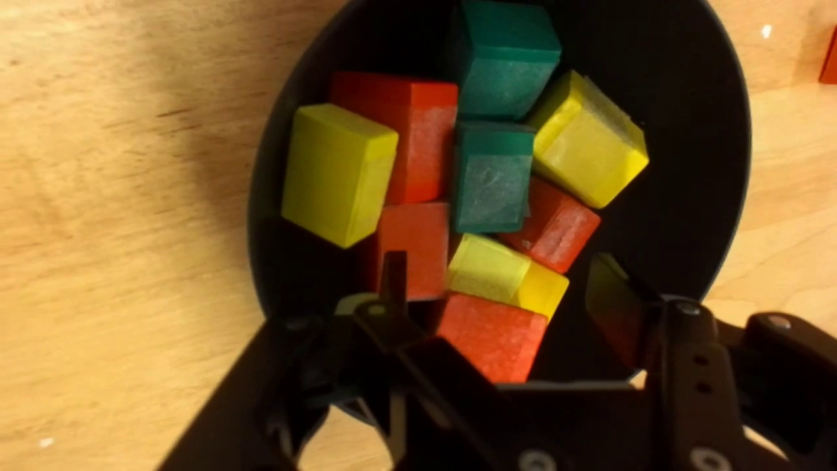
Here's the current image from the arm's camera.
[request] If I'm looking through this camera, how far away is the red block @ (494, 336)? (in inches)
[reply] The depth is 7.3 in.
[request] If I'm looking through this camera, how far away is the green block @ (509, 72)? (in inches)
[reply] The depth is 6.5 in.
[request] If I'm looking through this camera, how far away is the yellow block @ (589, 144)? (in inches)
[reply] The depth is 6.9 in.
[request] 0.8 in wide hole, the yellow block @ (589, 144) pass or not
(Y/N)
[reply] N
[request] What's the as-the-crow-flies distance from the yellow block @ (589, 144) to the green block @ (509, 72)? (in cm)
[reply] I get 4.0 cm.
